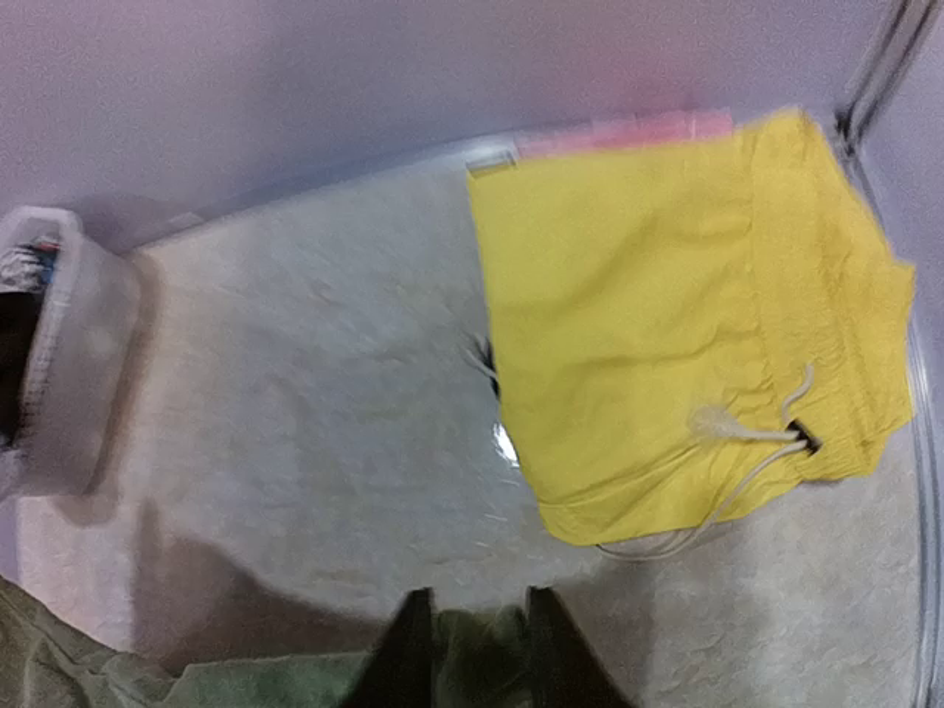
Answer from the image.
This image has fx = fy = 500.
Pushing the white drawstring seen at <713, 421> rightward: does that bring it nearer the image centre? no
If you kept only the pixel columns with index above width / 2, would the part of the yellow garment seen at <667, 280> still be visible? yes
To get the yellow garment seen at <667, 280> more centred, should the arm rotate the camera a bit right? yes
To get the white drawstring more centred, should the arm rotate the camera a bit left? no
